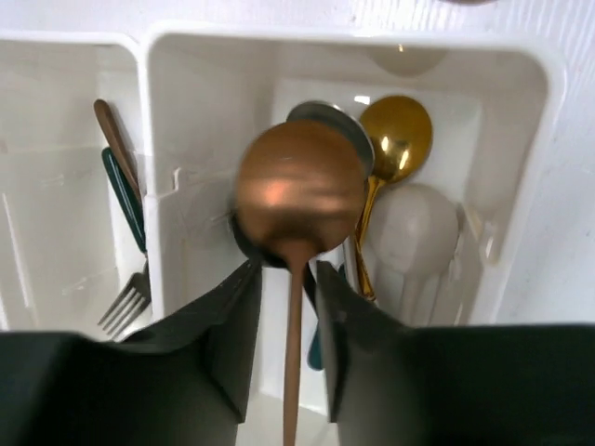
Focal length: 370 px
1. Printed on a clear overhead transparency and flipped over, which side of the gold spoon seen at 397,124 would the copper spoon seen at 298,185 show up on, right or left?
right
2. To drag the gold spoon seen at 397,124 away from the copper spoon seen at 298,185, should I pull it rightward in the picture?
yes
